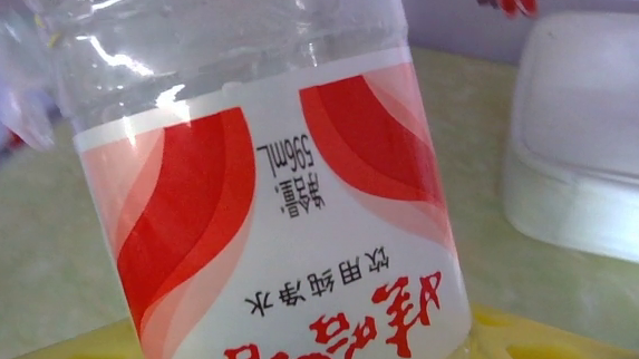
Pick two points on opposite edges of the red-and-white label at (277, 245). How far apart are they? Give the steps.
Physical span ≈ 5.1 cm
Edges: (123, 282), (445, 205)
Span in pixels = sqrt((445 - 123)^2 + (282 - 205)^2) = 331 px
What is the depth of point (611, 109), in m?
0.351
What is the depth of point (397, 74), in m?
0.067
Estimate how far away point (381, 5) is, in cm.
6.9
